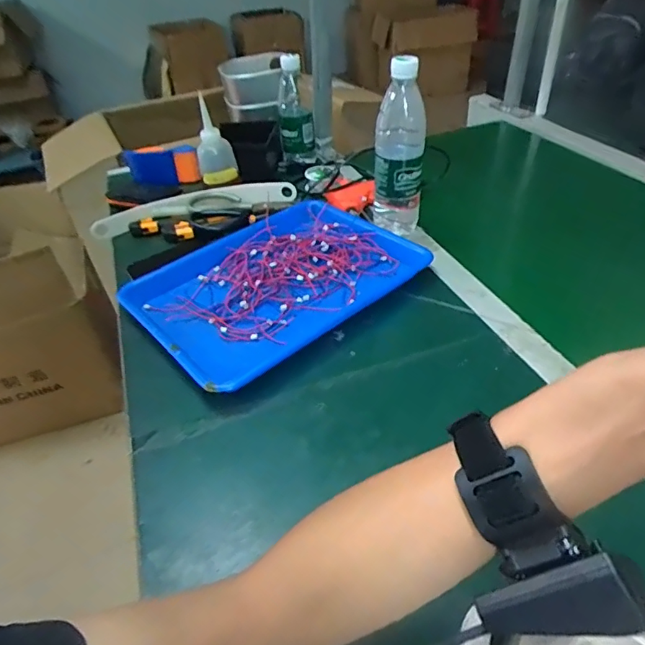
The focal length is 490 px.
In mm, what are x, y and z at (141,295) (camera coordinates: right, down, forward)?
(-232, -35, 633)

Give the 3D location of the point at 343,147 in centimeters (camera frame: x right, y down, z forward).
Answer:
(5.2, -44.1, 124.8)

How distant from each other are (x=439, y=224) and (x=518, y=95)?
30.9cm

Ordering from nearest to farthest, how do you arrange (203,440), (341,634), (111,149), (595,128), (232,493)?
1. (341,634)
2. (232,493)
3. (203,440)
4. (595,128)
5. (111,149)

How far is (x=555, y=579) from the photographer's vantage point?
0.712 feet

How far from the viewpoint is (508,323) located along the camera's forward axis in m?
0.556

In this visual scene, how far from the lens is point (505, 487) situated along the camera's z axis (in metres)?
0.220

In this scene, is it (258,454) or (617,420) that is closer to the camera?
(617,420)

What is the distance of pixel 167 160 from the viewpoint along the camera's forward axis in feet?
2.894

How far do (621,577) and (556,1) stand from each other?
1.053 meters

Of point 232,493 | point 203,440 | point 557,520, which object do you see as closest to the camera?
point 557,520

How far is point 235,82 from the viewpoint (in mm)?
892

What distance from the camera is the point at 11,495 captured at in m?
1.361

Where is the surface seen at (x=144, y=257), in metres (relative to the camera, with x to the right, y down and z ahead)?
(-0.264, -0.096, 0.732)

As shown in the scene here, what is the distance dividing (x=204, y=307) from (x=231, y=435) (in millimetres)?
215

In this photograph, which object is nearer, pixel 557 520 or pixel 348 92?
pixel 557 520

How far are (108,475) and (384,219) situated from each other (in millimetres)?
1157

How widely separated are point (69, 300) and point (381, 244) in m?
0.926

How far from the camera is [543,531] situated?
220mm

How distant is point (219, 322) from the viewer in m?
0.588

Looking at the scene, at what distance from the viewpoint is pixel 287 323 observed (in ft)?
1.904

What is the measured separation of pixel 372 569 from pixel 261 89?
0.900 metres

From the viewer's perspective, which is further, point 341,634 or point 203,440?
point 203,440
